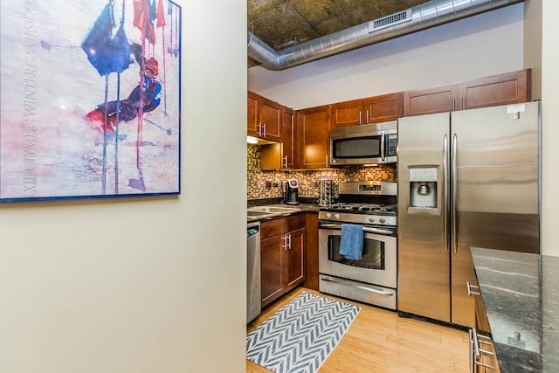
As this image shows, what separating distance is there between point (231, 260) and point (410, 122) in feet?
6.70

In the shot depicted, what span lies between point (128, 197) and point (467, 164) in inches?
97.4

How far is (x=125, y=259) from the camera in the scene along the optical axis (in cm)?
104

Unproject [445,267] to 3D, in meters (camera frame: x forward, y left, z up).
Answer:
(2.32, -1.45, -0.71)

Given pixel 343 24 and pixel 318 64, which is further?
pixel 318 64

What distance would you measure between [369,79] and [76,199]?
341 centimetres

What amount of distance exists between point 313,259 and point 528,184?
2030 millimetres

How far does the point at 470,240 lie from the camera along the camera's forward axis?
2230mm

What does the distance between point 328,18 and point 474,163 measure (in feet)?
6.96

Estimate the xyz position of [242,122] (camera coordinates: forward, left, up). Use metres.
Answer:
(1.59, 0.22, 0.38)

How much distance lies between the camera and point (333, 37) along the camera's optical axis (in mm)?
3053

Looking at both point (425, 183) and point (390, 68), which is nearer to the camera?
point (425, 183)

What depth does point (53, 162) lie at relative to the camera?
831 mm

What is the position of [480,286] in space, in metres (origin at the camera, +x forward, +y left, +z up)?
(0.90, -0.68, -0.34)

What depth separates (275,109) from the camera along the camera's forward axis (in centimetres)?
319

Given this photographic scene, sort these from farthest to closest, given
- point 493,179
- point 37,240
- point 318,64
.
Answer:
1. point 318,64
2. point 493,179
3. point 37,240

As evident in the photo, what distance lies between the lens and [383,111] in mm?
2916

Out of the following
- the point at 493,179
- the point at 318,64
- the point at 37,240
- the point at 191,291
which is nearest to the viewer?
the point at 37,240

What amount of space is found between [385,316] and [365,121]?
2.03 meters

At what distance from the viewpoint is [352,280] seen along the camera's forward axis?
2814 millimetres

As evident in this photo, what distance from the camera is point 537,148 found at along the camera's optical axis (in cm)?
201

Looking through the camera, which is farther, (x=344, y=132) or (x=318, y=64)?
(x=318, y=64)

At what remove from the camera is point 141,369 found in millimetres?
1097
